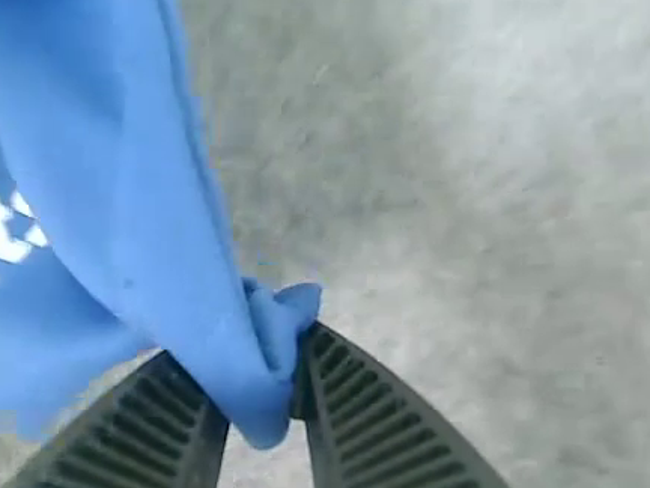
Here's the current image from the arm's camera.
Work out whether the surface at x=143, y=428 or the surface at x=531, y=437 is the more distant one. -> surface at x=531, y=437
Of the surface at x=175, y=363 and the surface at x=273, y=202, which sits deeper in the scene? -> surface at x=273, y=202
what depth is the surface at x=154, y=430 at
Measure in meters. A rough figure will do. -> 0.10
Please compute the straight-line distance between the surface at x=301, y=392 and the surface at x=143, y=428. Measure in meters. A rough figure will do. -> 0.03
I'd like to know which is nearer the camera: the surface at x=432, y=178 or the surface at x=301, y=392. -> surface at x=301, y=392
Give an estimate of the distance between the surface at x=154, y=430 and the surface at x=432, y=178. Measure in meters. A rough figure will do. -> 0.22
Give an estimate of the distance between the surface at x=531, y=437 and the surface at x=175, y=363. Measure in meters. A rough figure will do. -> 0.24
